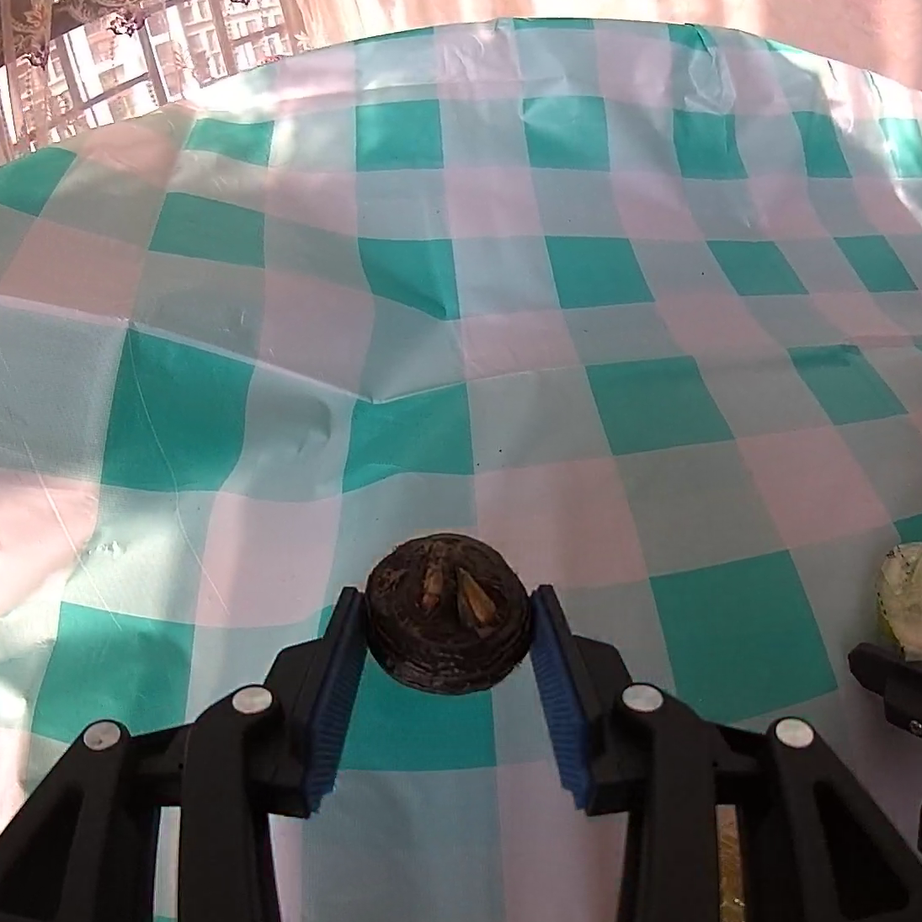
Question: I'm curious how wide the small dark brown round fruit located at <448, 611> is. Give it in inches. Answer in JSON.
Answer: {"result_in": 1.4}

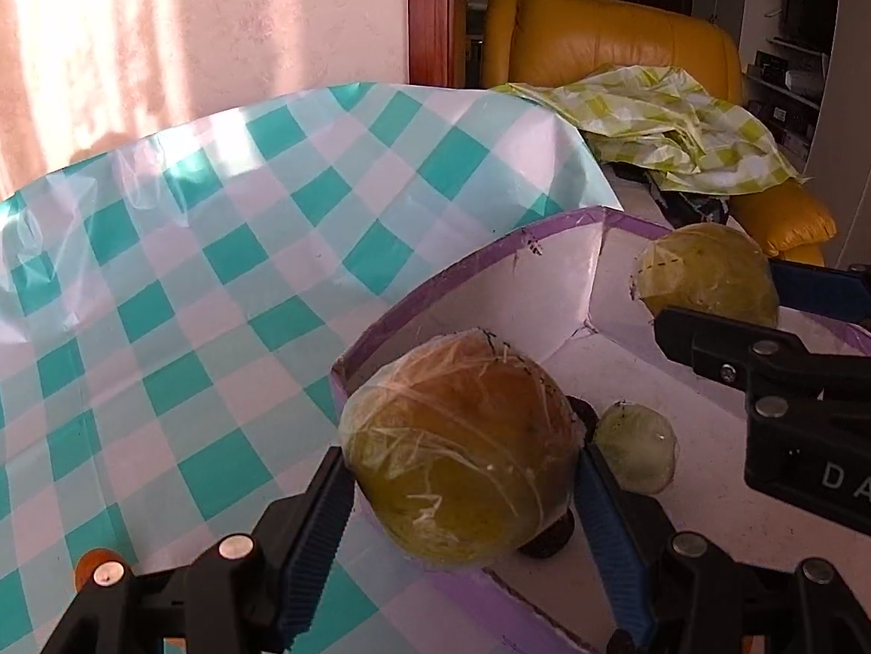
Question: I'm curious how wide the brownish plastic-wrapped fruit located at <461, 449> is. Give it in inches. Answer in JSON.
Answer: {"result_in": 2.1}

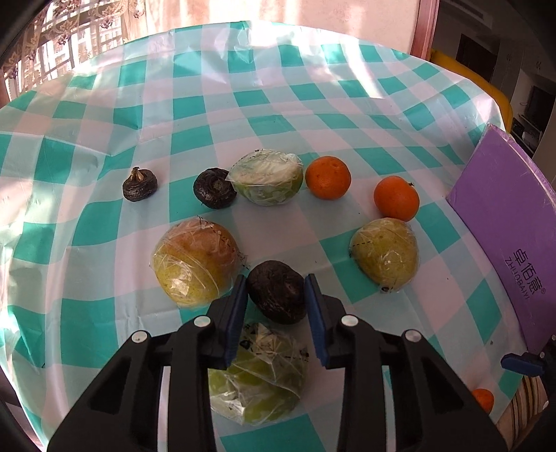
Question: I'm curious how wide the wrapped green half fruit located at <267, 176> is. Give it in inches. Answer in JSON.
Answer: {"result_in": 2.3}

